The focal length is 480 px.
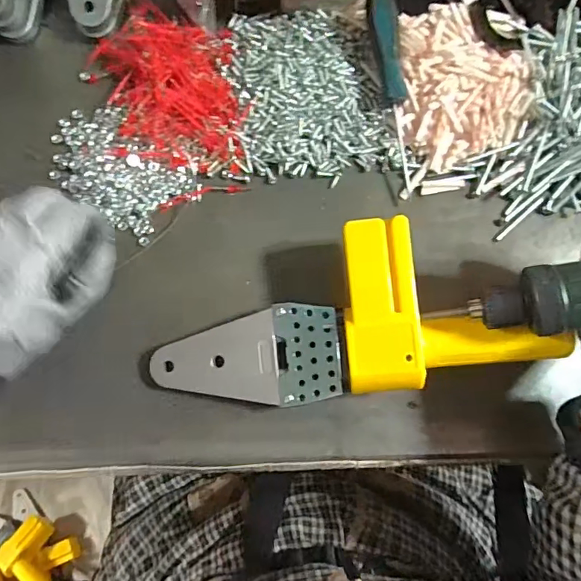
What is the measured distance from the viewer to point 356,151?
0.382 m

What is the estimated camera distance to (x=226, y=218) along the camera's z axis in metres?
0.372

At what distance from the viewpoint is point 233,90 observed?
37.7 cm

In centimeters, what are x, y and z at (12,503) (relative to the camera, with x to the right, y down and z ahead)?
(-64.0, 48.9, 108.0)

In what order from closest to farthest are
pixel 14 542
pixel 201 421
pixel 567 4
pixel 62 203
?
pixel 62 203
pixel 201 421
pixel 567 4
pixel 14 542

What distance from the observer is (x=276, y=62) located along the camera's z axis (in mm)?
375

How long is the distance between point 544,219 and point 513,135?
71 mm

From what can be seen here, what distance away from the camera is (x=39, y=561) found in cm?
102.2

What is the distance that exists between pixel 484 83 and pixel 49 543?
119.7 cm

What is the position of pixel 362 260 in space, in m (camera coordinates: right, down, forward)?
(0.047, -0.019, 0.309)

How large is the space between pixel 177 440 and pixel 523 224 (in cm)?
31.1

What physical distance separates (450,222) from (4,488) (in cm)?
116.8

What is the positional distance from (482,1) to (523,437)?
14.58 inches

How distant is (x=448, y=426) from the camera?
45.7cm

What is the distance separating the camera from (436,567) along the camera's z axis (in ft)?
1.255

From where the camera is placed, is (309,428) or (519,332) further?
(309,428)

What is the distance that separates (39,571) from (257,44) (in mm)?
1139

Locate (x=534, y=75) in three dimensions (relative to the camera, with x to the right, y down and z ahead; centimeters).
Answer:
(19.1, -16.8, 38.0)

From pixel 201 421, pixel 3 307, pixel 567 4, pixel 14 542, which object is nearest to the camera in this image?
pixel 3 307

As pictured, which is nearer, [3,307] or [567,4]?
[3,307]

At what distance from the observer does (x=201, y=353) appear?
338 mm

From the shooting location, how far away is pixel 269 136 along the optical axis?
0.376 metres

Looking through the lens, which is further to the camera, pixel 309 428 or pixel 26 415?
pixel 309 428
